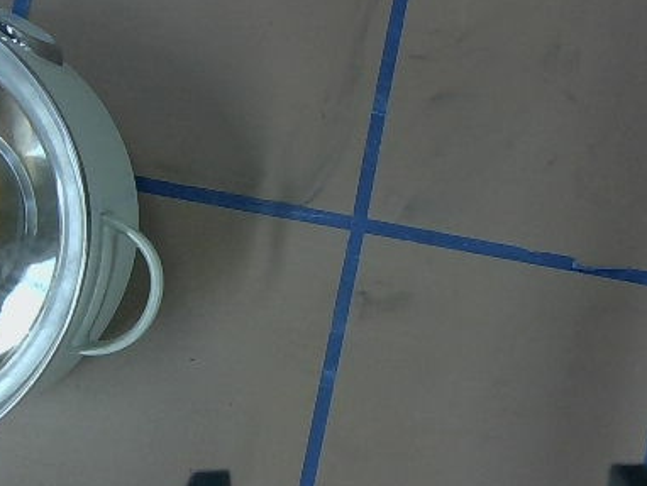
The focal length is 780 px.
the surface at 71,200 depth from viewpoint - 39.2 centimeters
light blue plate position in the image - light blue plate not visible
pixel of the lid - 16,295
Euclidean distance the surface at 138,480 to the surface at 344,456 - 13.9 centimeters
